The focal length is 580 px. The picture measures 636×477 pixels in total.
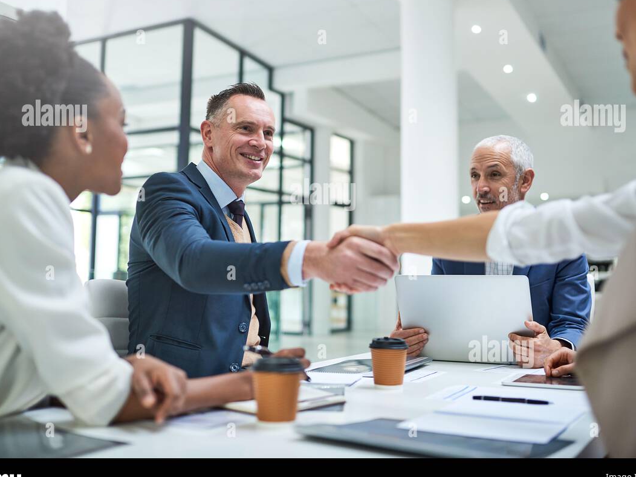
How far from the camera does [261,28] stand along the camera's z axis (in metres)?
7.59

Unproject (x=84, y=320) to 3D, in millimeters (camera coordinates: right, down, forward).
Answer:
(-366, 129, 921)

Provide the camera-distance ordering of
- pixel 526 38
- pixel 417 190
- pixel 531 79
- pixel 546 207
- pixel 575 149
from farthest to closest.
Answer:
pixel 575 149 > pixel 531 79 > pixel 526 38 > pixel 417 190 > pixel 546 207

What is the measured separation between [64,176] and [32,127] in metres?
0.13

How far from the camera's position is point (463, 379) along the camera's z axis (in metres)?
1.62

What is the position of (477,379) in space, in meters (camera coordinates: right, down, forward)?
(0.44, 0.39, 1.62)

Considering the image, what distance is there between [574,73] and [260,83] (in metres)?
4.79

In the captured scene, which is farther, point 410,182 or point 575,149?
point 575,149

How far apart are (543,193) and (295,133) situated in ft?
15.4

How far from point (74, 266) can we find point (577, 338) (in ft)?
5.57

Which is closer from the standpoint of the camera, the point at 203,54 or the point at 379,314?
the point at 203,54

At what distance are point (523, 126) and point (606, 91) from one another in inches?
55.3

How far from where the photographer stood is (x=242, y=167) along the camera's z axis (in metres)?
2.16

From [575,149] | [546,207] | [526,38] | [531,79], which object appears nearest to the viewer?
[546,207]

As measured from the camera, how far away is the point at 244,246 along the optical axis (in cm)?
144

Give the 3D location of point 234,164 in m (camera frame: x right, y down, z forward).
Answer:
(-0.31, -0.27, 2.16)

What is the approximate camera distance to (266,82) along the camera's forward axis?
30.3 feet

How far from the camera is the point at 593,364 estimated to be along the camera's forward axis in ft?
2.61

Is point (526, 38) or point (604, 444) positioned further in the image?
point (526, 38)

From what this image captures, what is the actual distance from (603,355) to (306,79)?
28.5 ft

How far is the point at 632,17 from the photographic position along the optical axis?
2.80ft

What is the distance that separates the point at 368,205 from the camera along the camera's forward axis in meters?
12.1

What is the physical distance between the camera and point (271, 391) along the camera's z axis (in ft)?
3.45
